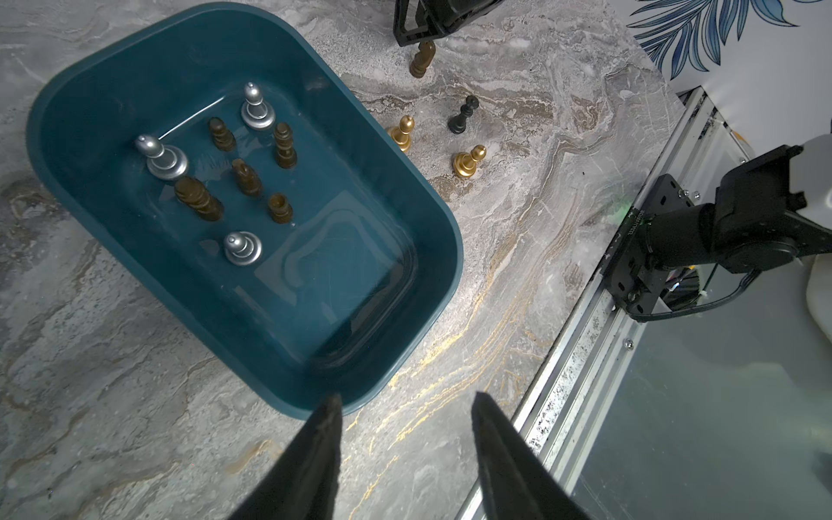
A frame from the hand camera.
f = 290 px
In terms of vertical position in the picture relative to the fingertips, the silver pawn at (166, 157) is further up.
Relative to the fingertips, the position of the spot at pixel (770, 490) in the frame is lower.
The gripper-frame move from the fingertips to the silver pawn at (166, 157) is 17.0cm to the left, 4.8cm up and 14.5cm forward.
